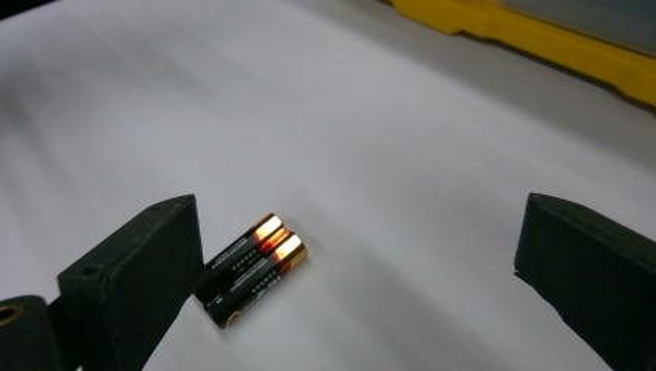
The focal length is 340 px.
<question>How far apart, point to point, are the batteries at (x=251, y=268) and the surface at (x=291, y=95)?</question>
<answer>126 millimeters</answer>
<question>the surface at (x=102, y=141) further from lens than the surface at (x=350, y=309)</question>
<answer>Yep</answer>
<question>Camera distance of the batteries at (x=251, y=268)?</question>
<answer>149 millimeters</answer>
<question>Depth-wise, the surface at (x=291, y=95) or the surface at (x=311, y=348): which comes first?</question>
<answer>The surface at (x=311, y=348)</answer>
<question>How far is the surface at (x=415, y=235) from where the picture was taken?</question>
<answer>161 millimeters</answer>
